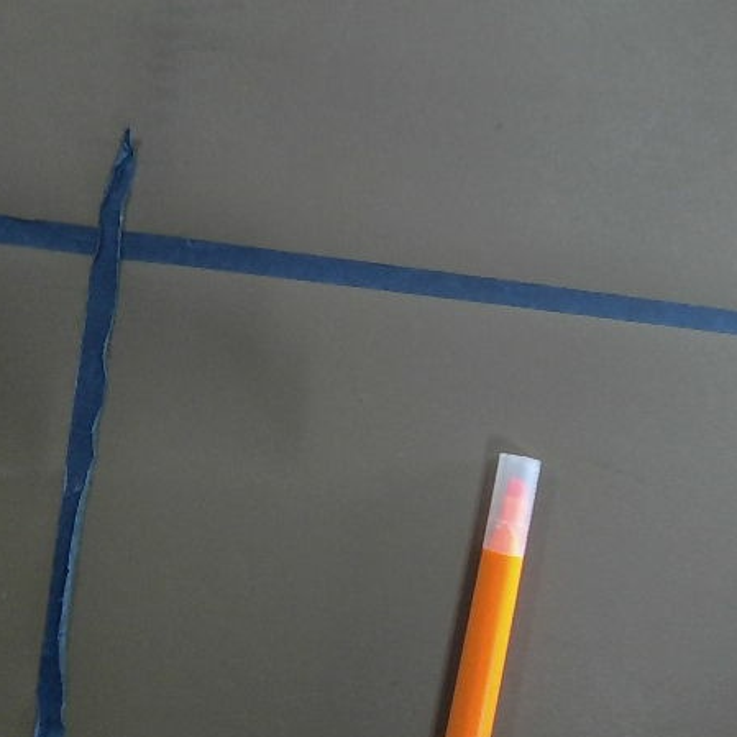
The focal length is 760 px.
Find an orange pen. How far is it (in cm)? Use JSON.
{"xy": [481, 663], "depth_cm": 27.1}
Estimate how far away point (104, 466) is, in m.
0.255
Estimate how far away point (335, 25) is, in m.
0.284
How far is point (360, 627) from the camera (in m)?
0.270
